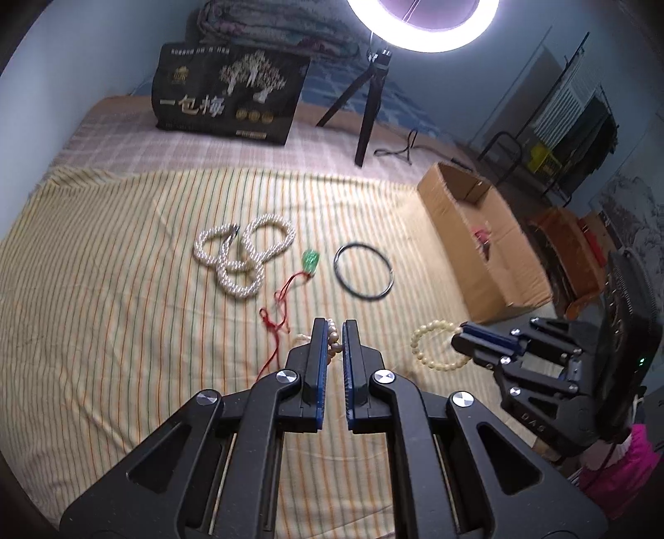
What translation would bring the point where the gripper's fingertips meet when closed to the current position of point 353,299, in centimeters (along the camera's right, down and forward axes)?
(2.1, 0.3, 12.5)

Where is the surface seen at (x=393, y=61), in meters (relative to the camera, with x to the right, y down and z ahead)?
(0.399, -1.328, 1.278)

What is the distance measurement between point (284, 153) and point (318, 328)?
1.057 ft

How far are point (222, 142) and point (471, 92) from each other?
2050 mm

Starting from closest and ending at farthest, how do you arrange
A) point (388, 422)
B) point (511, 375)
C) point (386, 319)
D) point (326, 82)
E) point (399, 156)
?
point (388, 422), point (511, 375), point (386, 319), point (399, 156), point (326, 82)

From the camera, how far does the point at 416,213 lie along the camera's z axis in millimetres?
375

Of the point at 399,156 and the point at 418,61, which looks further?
the point at 418,61

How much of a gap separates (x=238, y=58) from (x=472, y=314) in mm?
476

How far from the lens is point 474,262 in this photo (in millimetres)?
286

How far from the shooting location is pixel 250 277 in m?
0.231

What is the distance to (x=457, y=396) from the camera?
0.062m

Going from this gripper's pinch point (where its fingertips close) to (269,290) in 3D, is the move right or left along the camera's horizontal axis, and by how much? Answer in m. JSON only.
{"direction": "left", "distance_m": 0.058}

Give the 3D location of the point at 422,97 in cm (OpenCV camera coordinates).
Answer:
(66.6, -122.4, 153.2)

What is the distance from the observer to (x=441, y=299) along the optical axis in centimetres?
29.5

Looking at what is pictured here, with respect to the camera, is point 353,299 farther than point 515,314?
No

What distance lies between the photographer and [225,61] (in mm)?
255

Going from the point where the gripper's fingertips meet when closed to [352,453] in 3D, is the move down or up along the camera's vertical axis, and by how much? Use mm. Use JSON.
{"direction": "down", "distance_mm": 128}

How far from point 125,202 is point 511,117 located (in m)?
2.622

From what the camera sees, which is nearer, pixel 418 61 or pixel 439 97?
pixel 418 61

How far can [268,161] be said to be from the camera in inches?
13.17

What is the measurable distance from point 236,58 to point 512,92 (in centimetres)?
231.3

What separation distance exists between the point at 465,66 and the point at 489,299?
1.952 meters

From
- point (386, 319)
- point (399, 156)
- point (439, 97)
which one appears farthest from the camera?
point (439, 97)

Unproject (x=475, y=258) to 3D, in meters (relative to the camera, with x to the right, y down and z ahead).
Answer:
(0.177, -0.005, 0.283)

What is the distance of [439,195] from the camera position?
35.0cm

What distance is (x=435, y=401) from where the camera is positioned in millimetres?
66

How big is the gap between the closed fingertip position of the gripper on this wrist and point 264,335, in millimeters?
100
